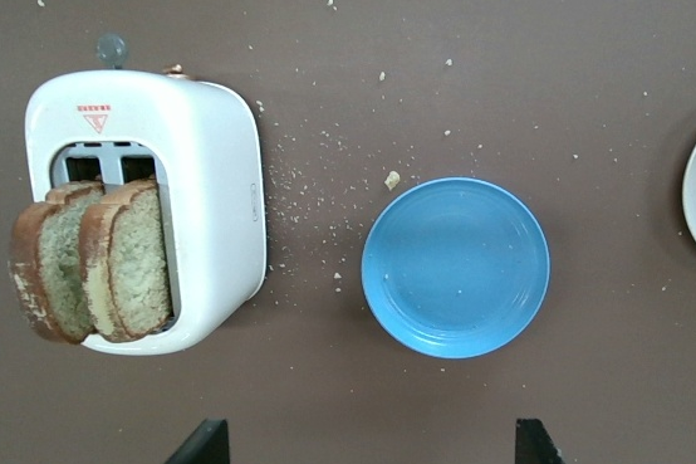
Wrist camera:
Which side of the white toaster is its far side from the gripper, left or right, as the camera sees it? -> Left.
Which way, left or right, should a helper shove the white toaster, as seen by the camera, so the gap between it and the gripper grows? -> Left.
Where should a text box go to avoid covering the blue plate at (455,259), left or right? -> Left.
